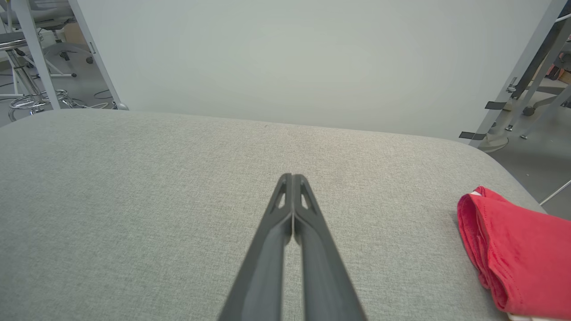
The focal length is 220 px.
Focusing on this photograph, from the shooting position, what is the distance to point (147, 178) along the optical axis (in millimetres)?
309

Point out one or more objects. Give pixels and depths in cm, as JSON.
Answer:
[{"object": "slanted grey stand leg", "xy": [519, 67], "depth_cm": 48.0}]

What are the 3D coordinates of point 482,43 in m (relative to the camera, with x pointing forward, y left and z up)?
(0.469, -0.442, 0.260)

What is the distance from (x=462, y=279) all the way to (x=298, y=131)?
0.330 m

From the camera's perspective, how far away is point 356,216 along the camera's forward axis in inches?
10.63

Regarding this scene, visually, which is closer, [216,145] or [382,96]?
[216,145]

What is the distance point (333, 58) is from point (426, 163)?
13.75 inches

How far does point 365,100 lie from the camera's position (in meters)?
0.614

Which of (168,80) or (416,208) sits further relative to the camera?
(168,80)

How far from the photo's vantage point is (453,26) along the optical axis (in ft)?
1.520

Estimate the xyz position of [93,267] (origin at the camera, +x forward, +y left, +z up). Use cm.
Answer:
(21.3, 19.5, -10.9)

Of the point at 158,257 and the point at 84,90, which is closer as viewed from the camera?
the point at 158,257

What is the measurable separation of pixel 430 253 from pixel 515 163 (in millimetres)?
1450

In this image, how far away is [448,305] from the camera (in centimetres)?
19.6

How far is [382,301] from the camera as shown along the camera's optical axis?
0.199 m

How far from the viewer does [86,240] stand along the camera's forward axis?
0.769ft

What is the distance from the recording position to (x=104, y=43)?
67.9cm

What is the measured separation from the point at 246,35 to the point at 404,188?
20.70 inches
